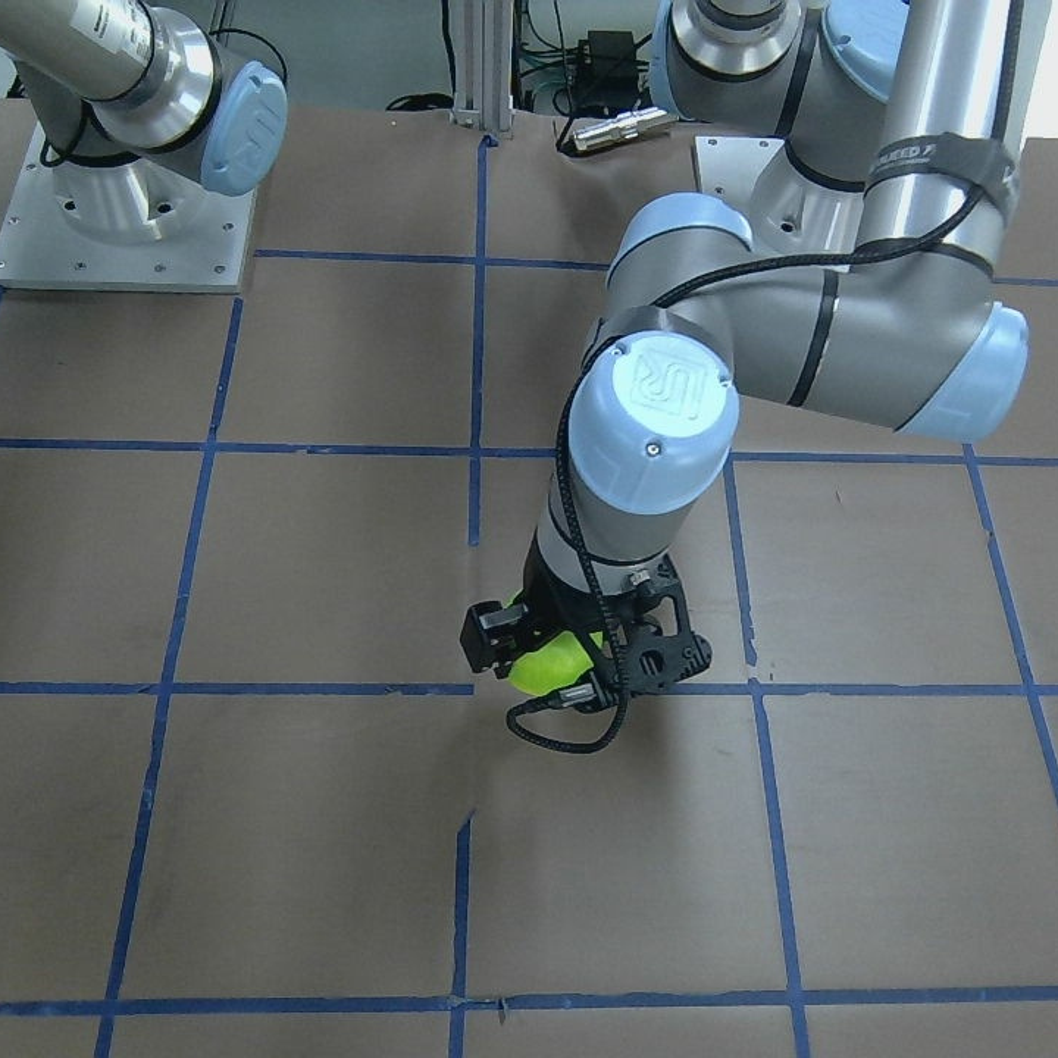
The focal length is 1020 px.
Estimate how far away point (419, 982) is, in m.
0.74
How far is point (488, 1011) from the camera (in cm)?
73.2
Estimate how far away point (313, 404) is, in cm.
98.7
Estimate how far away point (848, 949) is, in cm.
76.4
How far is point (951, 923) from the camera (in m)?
0.78
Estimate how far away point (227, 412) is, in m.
0.98
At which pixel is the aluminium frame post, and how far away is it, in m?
(481, 30), 1.092 m
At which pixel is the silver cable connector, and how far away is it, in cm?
(637, 125), 118.4 cm
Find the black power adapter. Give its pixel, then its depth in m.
(613, 77), 2.217 m
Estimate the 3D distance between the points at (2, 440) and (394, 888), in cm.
55.7
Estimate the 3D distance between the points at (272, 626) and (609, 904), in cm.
36.0
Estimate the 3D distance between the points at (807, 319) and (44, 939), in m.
0.68
